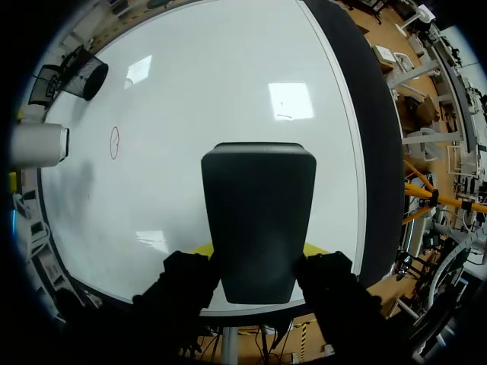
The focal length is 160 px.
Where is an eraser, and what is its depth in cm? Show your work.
Pixel: (259, 221)
Edge pixels: (208, 223), (308, 223)
Size in the image = 308 − 208 = 100 px
Physical size ≈ 5.1 cm
Depth = focal length × physical size / size in the image = 160 × 5.1 / 100 = 8.2 cm
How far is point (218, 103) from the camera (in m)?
0.168
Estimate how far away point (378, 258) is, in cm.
21.1
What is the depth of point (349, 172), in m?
0.186
